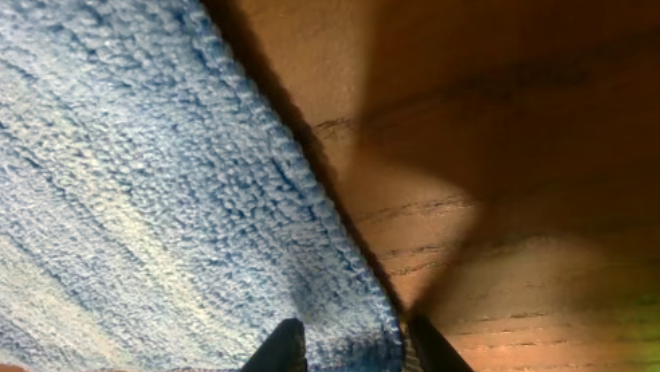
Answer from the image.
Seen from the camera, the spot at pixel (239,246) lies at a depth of 3.4in.
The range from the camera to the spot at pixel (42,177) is 3.8in.
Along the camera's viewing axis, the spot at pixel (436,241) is 2.9in out.
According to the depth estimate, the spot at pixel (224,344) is 4.6in from the camera.
